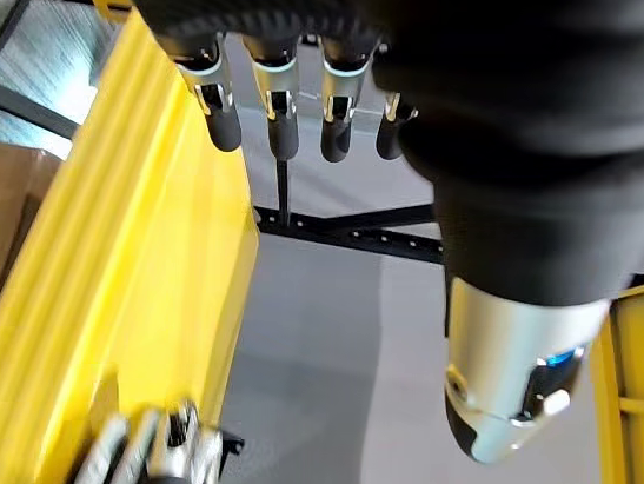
Input: Depth check: is pixel x=138, y=30 in front of pixel x=357, y=392 from the camera's point of view?
A: Yes B: No
Output: A
Input: Say the depth of pixel x=110, y=206.
A: 13 cm B: 5 cm C: 20 cm D: 8 cm
Output: C
Input: I need to know: is pixel x=539, y=128 nearer the camera than pixel x=54, y=358 is?
A: Yes B: No
Output: A
